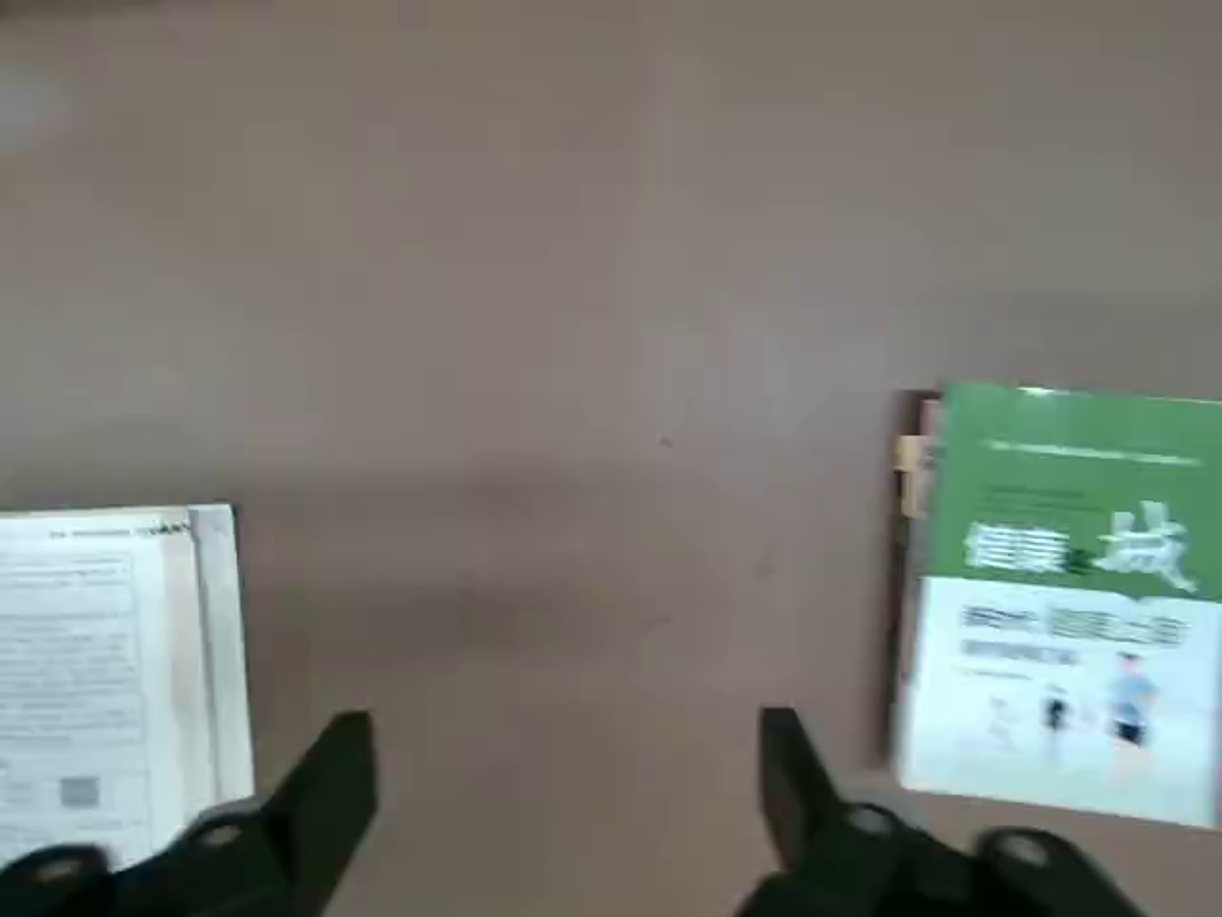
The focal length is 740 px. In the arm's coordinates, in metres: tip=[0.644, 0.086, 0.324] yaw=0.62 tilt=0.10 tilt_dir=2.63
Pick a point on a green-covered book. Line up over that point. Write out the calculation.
Green-covered book: pixel (1060, 612)
Going straight down, the gripper lands at: (624, 537)
Error right in the image ≈ 0.251 m
Error up in the image ≈ -0.038 m
Image right, in the arm's axes = (cos(yaw), sin(yaw)) = (cos(0.62), sin(0.62)) = (0.814, 0.581)
Image up, in the arm's axes = (-sin(yaw), cos(yaw)) = (-0.581, 0.814)
Move = error right · image right + error up · image up = 0.251 · (0.814, 0.581) + (-0.038) · (-0.581, 0.814) = (0.226, 0.115) m
Target = tip + move = (0.644, 0.086) + (0.226, 0.115) = (0.870, 0.201) m
Distance to move = √(0.226² + 0.115²) = 0.254 m
Lined up before the move (within 0.02 m)? 0.254 ≥ 0.02, so no
